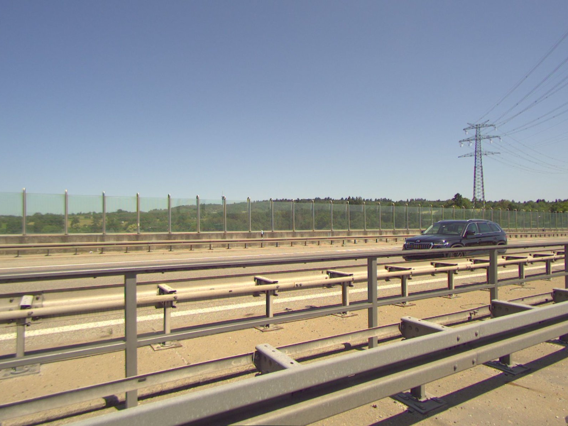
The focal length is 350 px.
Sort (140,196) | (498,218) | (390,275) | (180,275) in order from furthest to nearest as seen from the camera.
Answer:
(498,218) → (140,196) → (180,275) → (390,275)

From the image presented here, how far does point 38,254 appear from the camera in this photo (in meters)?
17.3

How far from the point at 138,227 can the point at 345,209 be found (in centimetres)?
1797

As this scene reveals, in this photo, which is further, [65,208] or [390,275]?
[65,208]

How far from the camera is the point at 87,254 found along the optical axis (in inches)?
723

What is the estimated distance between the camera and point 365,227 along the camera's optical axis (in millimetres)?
33021

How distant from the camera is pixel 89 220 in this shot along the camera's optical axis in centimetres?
2026

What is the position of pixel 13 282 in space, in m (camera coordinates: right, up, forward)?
(-7.10, -1.75, 8.77)

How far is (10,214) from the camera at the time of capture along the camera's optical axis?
18147mm

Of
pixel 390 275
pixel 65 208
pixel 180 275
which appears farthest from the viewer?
pixel 65 208

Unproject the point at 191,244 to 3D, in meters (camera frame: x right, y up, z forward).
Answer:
(-6.32, -2.07, 23.55)

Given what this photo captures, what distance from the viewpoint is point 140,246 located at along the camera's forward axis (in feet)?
71.2

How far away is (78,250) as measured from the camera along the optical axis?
19.5 meters

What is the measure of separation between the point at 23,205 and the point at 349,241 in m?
22.6

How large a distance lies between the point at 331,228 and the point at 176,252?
1503 cm

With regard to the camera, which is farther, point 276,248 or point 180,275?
point 276,248

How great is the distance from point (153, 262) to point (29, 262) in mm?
5907

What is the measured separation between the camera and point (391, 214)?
3497 centimetres

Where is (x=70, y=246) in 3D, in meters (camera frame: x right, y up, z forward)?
(-12.36, -1.86, 19.54)

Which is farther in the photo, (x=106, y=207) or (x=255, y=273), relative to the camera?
(x=106, y=207)

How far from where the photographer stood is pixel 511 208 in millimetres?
48656

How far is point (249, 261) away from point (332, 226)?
17.5 metres

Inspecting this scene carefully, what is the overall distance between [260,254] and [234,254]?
160 centimetres
